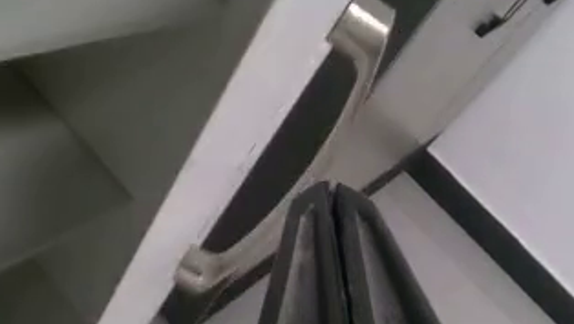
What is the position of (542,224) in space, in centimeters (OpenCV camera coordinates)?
(59.1, 14.6, 138.0)

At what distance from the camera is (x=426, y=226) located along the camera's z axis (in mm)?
1453

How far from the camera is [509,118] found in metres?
1.35

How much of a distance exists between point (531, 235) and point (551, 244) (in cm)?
4.9

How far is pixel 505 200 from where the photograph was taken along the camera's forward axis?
4.645 feet

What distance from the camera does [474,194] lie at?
145.2 cm

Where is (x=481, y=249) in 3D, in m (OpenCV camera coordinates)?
(0.489, 0.222, 1.490)

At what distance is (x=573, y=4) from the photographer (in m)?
1.22

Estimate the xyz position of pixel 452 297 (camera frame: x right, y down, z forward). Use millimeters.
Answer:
(373, 307, 1328)

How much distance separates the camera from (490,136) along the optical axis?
4.565 feet

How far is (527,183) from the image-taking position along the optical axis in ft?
4.50

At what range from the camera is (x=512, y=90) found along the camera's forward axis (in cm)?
133.1

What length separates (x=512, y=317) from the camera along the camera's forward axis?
1369 millimetres
